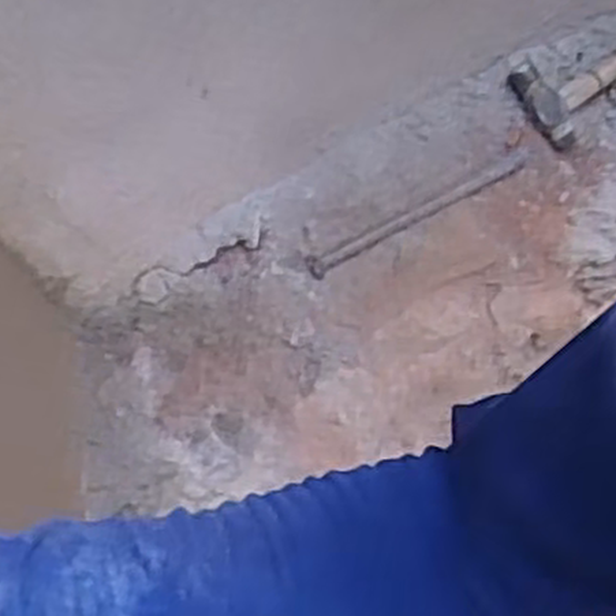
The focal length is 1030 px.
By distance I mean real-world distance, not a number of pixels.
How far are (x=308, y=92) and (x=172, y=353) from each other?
288 millimetres

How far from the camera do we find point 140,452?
1.007 meters

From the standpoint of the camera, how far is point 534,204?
104.0cm

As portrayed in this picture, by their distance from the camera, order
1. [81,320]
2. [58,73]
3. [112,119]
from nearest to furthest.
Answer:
[58,73], [112,119], [81,320]

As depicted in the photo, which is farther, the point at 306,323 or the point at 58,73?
the point at 306,323

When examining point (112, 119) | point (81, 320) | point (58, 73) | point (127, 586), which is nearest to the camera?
point (127, 586)

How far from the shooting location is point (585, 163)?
3.410 ft

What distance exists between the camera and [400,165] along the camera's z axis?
40.95 inches

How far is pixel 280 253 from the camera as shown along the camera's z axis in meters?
1.038

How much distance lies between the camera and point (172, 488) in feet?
3.378

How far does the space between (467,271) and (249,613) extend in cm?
71.6

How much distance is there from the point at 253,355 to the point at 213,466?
0.384ft

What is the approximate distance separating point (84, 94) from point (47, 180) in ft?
0.281

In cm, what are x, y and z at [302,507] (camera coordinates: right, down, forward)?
(-0.2, 7.6, 39.5)

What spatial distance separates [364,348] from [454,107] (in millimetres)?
263

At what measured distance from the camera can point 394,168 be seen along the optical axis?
103.9cm

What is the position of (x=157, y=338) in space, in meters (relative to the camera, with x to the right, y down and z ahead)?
(-0.147, 0.029, 1.024)

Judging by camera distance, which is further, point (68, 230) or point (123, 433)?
point (123, 433)

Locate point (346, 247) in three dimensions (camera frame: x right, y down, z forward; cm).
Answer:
(3.8, -6.0, 102.8)

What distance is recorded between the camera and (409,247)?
102.2 centimetres

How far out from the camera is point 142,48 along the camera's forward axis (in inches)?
31.27

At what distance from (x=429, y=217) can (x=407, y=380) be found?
0.185 m

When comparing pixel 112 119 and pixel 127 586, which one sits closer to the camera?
pixel 127 586
